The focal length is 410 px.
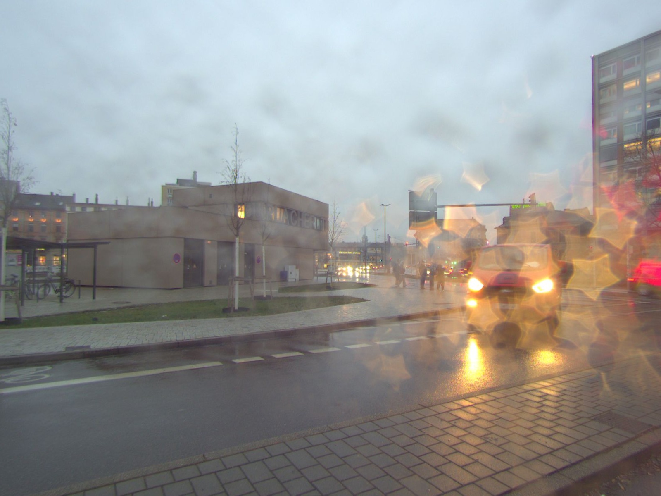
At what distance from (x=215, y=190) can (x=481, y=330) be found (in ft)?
89.5

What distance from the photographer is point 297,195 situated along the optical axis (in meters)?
36.9

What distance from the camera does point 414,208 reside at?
2637 centimetres

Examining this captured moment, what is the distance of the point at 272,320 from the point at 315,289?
1192 centimetres

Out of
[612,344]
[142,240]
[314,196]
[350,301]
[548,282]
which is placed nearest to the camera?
[612,344]

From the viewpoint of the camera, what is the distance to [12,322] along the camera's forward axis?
10.4 meters

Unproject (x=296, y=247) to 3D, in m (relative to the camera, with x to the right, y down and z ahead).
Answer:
(-3.13, -0.04, 36.68)

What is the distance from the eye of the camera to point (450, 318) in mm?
9932

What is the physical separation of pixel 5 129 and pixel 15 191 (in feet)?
5.57

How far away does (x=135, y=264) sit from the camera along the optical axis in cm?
2369

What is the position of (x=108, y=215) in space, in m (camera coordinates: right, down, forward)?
(-13.63, -1.87, 24.66)

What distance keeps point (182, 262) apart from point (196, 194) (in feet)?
35.9

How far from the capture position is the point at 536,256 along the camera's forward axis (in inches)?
375

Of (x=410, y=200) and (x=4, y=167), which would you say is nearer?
(x=4, y=167)

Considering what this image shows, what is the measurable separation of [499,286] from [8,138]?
1345 centimetres

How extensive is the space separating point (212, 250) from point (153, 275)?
413 centimetres

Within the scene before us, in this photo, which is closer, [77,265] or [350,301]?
[350,301]

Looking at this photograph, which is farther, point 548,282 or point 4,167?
point 4,167

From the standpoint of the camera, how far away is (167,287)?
22772 mm

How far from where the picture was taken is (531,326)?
9.13 metres

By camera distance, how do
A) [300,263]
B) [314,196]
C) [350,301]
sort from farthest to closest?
[314,196] > [300,263] > [350,301]

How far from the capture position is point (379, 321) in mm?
10238

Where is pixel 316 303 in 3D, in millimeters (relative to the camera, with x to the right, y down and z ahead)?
(-532, 1915, 14677)
